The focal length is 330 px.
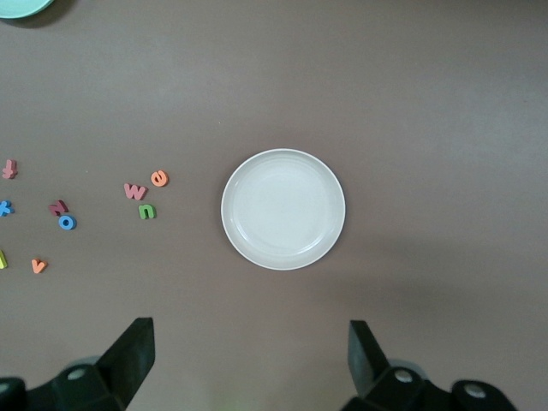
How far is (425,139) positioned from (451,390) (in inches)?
19.27

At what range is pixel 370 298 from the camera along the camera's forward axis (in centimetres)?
57.6

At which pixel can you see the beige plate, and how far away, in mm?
(284, 210), 549 mm

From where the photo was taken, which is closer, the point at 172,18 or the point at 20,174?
the point at 172,18

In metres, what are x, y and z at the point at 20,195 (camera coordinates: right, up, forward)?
(-0.441, 0.019, 0.567)

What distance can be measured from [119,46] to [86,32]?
0.055 meters

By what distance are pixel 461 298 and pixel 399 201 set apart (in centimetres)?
20.7

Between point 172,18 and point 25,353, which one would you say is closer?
point 172,18

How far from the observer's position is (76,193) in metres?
0.563

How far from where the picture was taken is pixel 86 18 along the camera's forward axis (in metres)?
0.512

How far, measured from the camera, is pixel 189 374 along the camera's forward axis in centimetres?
62.0

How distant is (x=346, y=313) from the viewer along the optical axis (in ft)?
1.914

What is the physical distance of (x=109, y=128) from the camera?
54.1cm

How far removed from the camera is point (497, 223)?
0.545m

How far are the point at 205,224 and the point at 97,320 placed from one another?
11.05 inches

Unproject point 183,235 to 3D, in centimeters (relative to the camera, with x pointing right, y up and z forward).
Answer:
(-15.9, -5.0, 57.0)

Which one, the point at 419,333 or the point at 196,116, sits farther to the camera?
the point at 419,333

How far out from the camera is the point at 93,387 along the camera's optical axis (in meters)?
0.097
